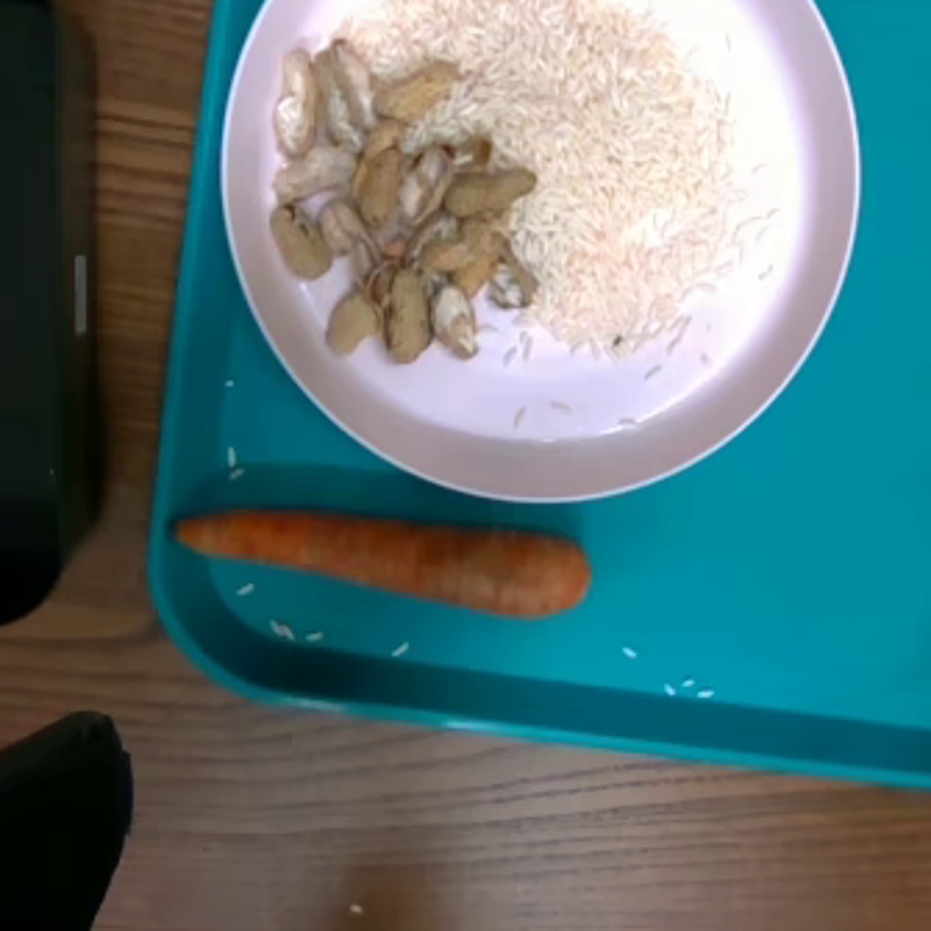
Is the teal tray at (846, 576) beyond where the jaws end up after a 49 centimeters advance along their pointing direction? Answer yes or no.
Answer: No
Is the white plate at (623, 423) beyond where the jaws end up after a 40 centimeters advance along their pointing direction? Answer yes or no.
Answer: No
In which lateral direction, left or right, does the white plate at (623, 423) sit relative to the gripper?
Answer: Right for the white plate at (623, 423).
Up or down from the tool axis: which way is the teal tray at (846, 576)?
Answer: For pointing at the teal tray at (846, 576), the required vertical shift in the end effector's frame is down.
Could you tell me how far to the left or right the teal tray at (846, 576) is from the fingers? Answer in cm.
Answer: About 10.0 centimeters to the right.
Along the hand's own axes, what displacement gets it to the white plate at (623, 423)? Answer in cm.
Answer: Go 2.0 centimeters to the right, 5.2 centimeters down and 19.7 centimeters forward.
